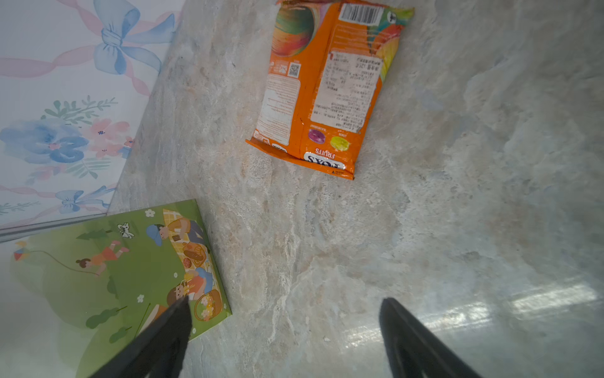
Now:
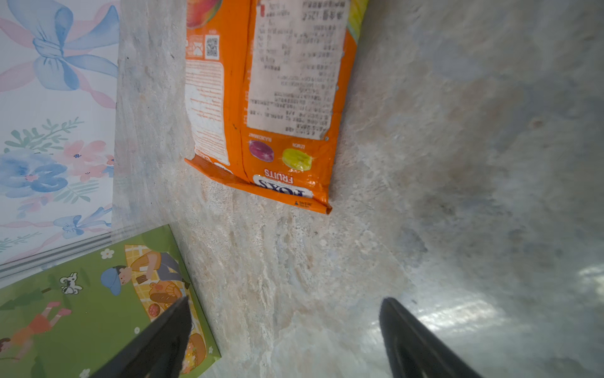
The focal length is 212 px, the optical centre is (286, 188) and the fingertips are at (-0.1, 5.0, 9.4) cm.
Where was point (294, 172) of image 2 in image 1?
[336, 151]
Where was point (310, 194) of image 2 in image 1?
[343, 167]
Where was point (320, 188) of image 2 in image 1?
[351, 162]
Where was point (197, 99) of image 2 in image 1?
[274, 99]
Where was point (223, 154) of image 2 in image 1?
[285, 137]
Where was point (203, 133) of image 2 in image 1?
[272, 121]
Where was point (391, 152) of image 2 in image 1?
[394, 145]
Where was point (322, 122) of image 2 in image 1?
[359, 123]
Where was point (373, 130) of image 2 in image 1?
[385, 132]
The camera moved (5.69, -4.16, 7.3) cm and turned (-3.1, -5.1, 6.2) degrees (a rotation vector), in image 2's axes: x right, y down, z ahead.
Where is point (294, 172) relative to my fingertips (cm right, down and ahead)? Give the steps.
Match in image 1: (336, 151)
Lens distortion: small
Corrected for the turn = (336, 151) rotated by (3.1, 5.1, -6.2) degrees = (352, 132)
Parallax in x = 352 - 294 = 58 px
Pixels from centre = 352 - 286 = 66 px
Depth = (focal length * move right - pixels from centre * move ahead) / parallax = (212 * 5.69 - 66 * 7.3) / 58 = (1206.28 - 481.8) / 58 = 724.48 / 58 = 12.5 cm
Right of the camera = (x - centre x) * depth / focal length = (294 - 286) * 12.5 / 212 = 0.5 cm
Down from the camera = (y - centre y) * depth / focal length = (172 - 188) * 12.5 / 212 = -0.9 cm
From the fingertips = (right, down, depth) - fingertips = (0.5, -0.9, 12.5) - (-0.1, 5.0, 9.4) = (0.6, -5.9, 3.1) cm
Between the fingers? no
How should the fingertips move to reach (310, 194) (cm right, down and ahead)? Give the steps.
Match in image 1: (343, 167)
Lens distortion: small
Corrected for the turn = (343, 167) rotated by (3.1, 5.1, -6.2) degrees = (361, 147)
Parallax in x = 361 - 310 = 51 px
Pixels from centre = 361 - 286 = 75 px
Depth = (focal length * move right - pixels from centre * move ahead) / parallax = (212 * 5.69 - 75 * 7.3) / 51 = (1206.28 - 547.5) / 51 = 658.78 / 51 = 12.9 cm
Right of the camera = (x - centre x) * depth / focal length = (310 - 286) * 12.9 / 212 = 1.5 cm
Down from the camera = (y - centre y) * depth / focal length = (194 - 188) * 12.9 / 212 = 0.4 cm
From the fingertips = (right, down, depth) - fingertips = (1.5, 0.4, 12.9) - (-0.1, 5.0, 9.4) = (1.6, -4.6, 3.5) cm
Between the fingers? no
